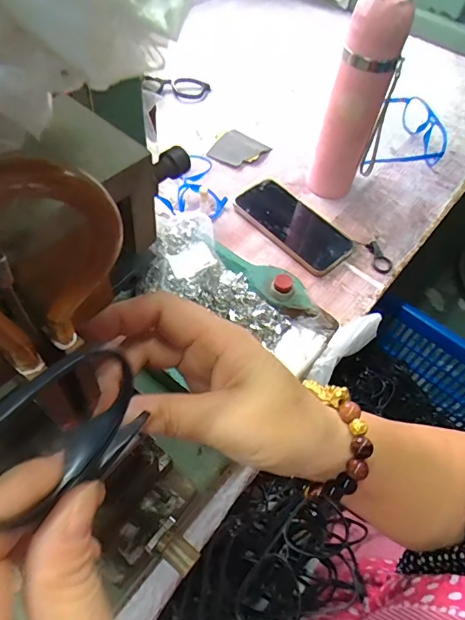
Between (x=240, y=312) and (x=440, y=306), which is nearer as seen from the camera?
(x=240, y=312)

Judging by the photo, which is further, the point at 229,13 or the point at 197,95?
the point at 229,13

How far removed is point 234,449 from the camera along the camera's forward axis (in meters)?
0.213

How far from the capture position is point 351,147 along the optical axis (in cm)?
57.4

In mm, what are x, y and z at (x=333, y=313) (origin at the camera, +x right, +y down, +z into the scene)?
(119, 4, 519)

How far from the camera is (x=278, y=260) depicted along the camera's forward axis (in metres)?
0.561

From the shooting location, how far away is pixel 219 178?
626 millimetres

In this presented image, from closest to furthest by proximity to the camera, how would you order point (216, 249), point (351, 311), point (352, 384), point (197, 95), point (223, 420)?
point (223, 420) → point (216, 249) → point (351, 311) → point (197, 95) → point (352, 384)

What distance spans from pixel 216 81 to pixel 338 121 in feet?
2.687

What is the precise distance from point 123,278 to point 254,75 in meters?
1.054

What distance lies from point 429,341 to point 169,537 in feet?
2.680

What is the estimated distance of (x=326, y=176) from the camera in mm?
611

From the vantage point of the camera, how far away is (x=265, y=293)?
434 mm

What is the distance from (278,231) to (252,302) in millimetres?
177

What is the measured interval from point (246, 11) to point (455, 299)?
43.79 inches

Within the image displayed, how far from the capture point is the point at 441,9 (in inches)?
34.31

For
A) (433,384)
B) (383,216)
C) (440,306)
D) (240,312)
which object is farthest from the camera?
(440,306)

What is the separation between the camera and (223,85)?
1230 mm

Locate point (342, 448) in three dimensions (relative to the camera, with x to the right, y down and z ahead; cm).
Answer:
(5.9, 7.5, 23.8)

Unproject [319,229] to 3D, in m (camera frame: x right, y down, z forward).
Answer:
(0.115, -0.108, 0.589)

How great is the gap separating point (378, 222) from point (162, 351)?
1.556ft

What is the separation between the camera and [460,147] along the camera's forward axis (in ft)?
2.374
